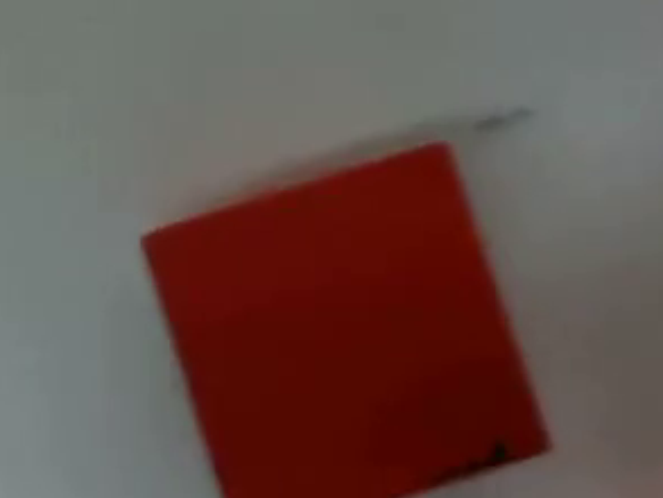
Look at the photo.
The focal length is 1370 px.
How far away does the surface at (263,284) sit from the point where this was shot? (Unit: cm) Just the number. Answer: 21.4
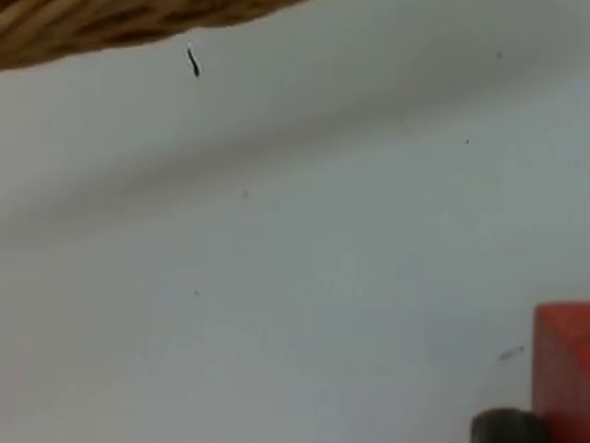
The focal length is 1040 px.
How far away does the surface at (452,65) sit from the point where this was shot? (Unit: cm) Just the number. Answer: 48.1
